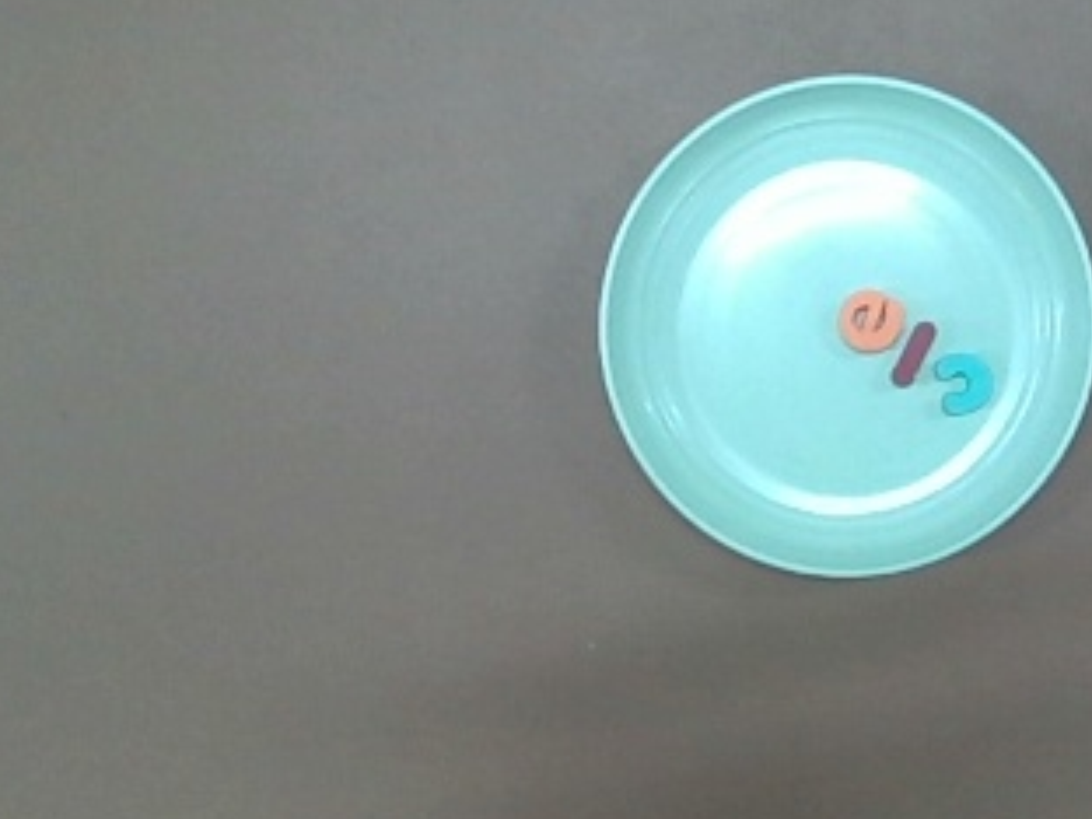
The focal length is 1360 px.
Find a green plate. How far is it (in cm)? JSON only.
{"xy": [834, 187], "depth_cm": 54.7}
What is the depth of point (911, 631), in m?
0.578
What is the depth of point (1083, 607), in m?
0.576
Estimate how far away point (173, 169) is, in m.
0.554
